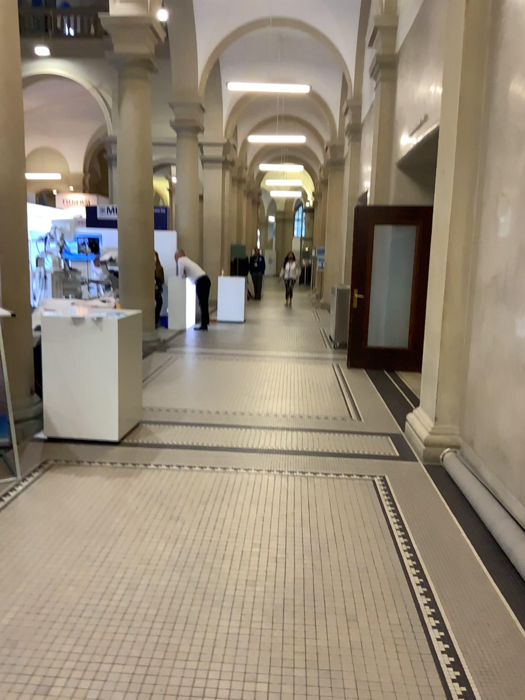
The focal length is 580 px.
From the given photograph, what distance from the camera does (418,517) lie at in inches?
131

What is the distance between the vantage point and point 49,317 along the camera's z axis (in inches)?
177

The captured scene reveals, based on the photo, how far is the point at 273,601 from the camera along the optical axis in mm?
2498

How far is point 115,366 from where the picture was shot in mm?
4445

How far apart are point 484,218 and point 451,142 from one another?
694 mm

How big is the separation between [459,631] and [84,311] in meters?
3.39

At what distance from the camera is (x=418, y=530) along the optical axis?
317 centimetres

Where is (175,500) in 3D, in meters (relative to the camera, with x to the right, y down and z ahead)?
(-0.51, 0.93, 3.44)

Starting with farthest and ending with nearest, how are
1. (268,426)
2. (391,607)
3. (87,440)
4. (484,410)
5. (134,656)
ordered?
(268,426), (87,440), (484,410), (391,607), (134,656)

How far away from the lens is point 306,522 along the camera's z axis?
3.22 metres

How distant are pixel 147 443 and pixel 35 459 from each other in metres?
0.81

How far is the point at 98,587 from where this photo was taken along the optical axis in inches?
100

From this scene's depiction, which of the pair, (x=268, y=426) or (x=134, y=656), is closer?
(x=134, y=656)

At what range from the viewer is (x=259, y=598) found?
8.25 feet

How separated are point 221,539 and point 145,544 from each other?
15.3 inches

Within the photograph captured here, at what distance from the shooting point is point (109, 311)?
4.55 meters

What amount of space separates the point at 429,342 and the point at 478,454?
1.03 m

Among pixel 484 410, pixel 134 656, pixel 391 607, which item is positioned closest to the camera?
pixel 134 656

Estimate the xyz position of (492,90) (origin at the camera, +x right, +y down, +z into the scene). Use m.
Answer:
(1.48, -1.62, 3.75)

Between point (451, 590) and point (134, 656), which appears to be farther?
point (451, 590)

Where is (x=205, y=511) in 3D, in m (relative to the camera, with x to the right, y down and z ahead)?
(-0.32, 0.96, 3.31)

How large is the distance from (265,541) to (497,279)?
215cm
